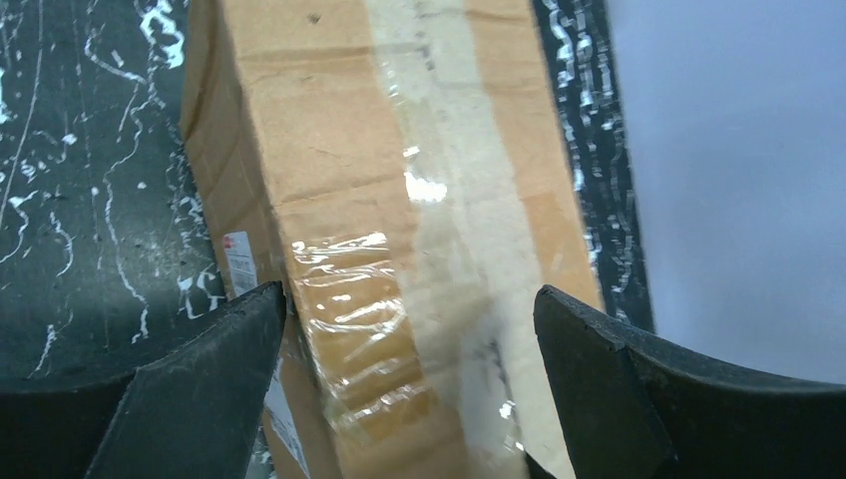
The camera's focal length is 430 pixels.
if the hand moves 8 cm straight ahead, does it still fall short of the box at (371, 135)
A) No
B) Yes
A)
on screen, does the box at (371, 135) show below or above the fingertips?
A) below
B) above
B)
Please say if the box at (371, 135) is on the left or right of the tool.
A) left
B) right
A)
